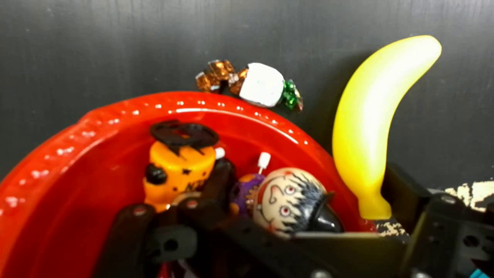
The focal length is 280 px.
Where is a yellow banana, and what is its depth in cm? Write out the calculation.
Pixel: (362, 124)
Edge pixels: (354, 193), (401, 39)
Apparent size = √((401 − 354)² + (193 − 39)²) = 161 px
Physical size ≈ 8.5 cm
Depth = focal length × physical size / apparent size = 280 × 8.5 / 161 = 14.8 cm
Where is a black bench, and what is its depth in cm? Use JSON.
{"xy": [115, 46], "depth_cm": 15.2}
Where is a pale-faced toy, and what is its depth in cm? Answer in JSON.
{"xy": [286, 199], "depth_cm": 12.9}
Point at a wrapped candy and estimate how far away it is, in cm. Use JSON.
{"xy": [262, 85], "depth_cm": 15.2}
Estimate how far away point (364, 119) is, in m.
0.143
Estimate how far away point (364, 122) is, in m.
0.142
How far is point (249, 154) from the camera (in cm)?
15.7
